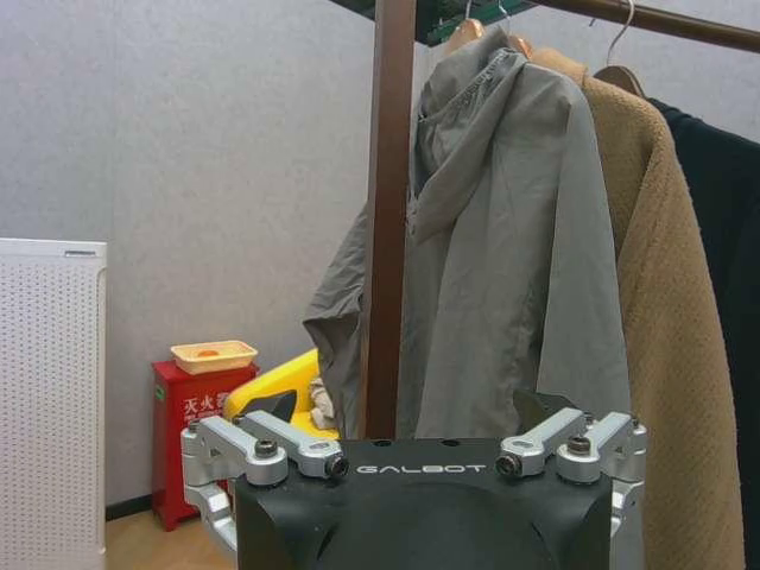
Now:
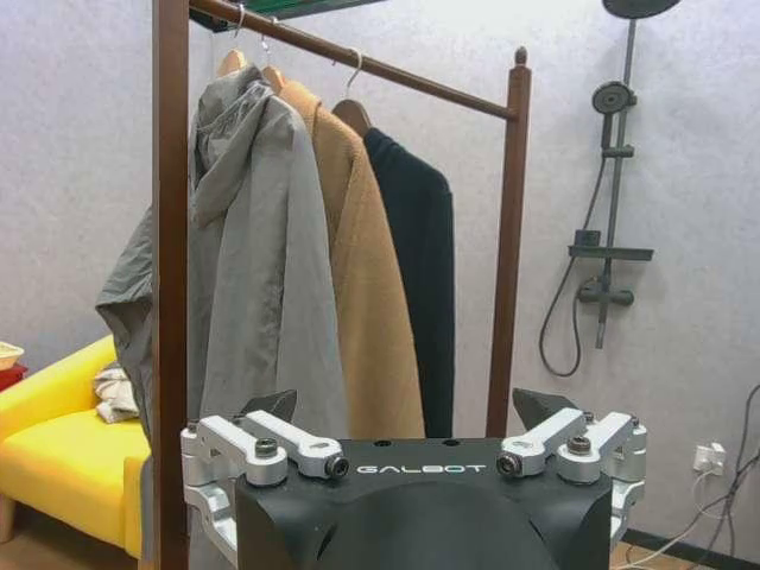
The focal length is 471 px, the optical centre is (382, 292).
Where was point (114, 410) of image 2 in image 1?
[325, 417]
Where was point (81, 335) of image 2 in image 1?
[304, 341]
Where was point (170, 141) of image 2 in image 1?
[392, 141]
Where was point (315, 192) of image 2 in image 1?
[596, 191]
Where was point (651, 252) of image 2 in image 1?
out of view
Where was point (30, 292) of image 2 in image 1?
[265, 300]
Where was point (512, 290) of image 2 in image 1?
out of view
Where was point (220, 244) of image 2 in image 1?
[445, 264]
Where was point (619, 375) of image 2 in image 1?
out of view
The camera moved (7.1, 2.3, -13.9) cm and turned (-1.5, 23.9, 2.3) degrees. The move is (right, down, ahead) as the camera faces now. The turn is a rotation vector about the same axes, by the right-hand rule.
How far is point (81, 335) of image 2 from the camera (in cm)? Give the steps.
Same point in image 1: (304, 341)
Lens distortion: small
Without the rotation = (304, 341) rotated by (1.5, -23.9, -2.3) degrees = (76, 344)
Shift in y = 344 - 335 = 9 px, too small to triangulate
Depth ~ 200.4 cm
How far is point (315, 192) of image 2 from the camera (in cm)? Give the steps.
Same point in image 1: (596, 191)
Lens distortion: small
Without the rotation = (596, 191) rotated by (1.5, -23.9, -2.3) degrees = (383, 183)
Shift in x = 383 - 315 = 68 px
Pixels from centre = 383 - 382 = 1 px
Depth = (focal length * move right - pixels from centre * move ahead) / shift = (471 * 7.1 - 1 * (-13.9)) / 68 = (3344.1 - (-13.9)) / 68 = 3358 / 68 = 49.4 cm
